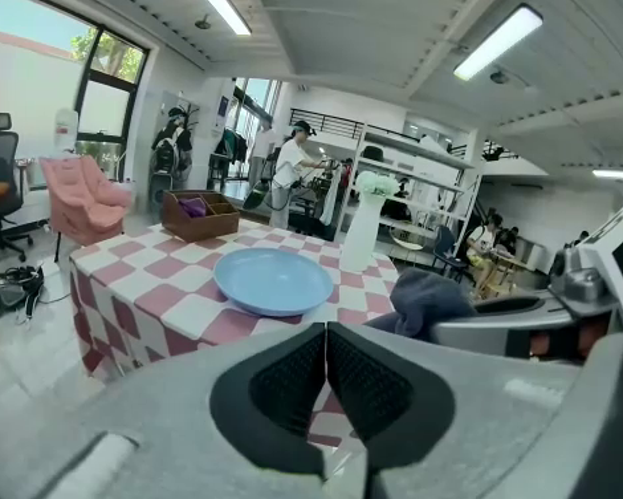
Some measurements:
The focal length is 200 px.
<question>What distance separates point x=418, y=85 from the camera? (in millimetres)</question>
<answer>about 2064 mm</answer>
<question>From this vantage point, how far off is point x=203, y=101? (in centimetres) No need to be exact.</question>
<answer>about 314 cm</answer>
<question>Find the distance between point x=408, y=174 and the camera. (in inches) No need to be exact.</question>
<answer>about 102 in</answer>
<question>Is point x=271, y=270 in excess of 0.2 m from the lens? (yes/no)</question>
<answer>yes</answer>
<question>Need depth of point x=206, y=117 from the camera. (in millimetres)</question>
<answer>about 3378 mm</answer>
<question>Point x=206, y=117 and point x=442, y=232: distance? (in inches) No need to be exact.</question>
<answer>about 190 in</answer>
